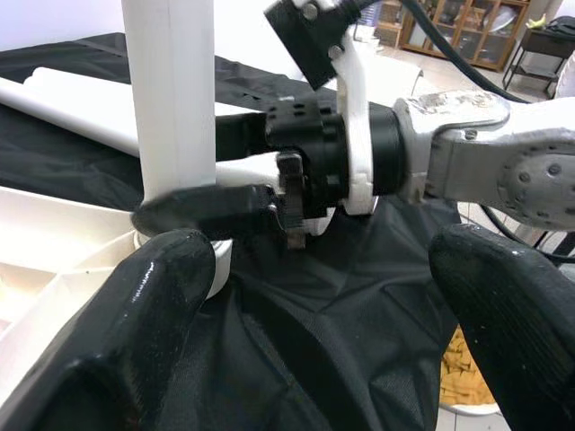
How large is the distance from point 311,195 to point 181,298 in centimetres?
10.2

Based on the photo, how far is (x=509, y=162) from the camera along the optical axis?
0.16m

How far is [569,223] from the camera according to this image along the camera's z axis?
16.7cm

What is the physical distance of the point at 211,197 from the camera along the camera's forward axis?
5.82 inches

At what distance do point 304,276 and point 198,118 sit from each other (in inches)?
4.97

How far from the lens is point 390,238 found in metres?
0.28

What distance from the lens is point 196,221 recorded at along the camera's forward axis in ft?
0.47

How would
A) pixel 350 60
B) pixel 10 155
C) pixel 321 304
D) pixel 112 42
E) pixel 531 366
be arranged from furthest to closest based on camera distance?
pixel 112 42, pixel 10 155, pixel 321 304, pixel 350 60, pixel 531 366

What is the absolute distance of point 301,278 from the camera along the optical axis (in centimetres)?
22.9

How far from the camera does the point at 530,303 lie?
0.207ft

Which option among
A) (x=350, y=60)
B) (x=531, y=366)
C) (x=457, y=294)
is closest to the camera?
(x=531, y=366)

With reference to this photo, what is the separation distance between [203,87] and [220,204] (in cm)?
4.6

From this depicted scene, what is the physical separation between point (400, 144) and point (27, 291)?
0.20 m

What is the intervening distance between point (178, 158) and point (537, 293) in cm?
12.9

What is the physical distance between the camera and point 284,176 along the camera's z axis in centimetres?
16.5

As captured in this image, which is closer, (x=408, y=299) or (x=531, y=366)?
(x=531, y=366)

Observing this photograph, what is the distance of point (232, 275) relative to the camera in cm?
22.2

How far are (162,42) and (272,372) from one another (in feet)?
0.50

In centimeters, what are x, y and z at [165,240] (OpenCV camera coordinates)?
(-2.9, 0.6, 8.3)

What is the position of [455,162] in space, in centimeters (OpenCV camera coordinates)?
(7.9, -2.6, 17.1)

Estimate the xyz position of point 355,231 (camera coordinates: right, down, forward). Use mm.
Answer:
(50, 12, 280)

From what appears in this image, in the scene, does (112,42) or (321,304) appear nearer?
(321,304)
